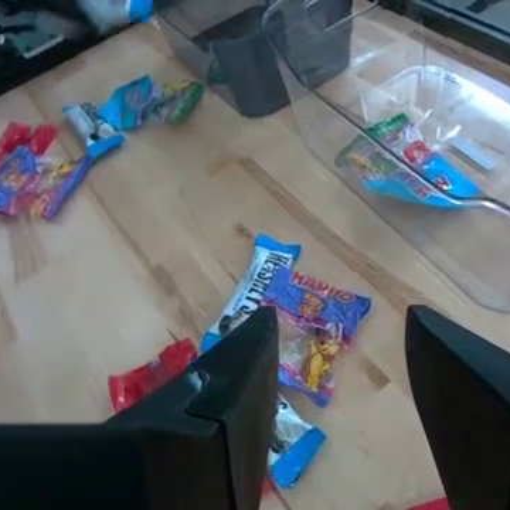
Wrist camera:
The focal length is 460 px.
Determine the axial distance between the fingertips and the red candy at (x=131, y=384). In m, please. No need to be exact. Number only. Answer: 0.14
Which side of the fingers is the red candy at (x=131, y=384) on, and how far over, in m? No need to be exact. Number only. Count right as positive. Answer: -0.12
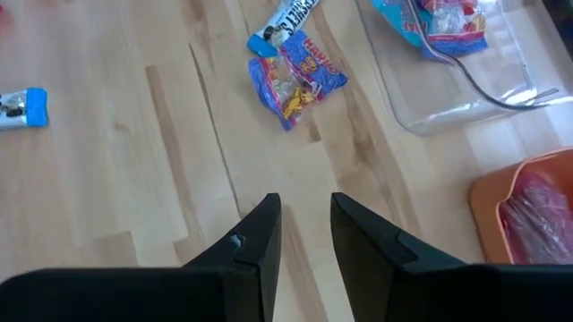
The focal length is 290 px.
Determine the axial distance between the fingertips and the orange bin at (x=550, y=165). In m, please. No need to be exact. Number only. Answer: 0.13
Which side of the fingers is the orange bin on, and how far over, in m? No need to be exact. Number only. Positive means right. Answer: 0.21
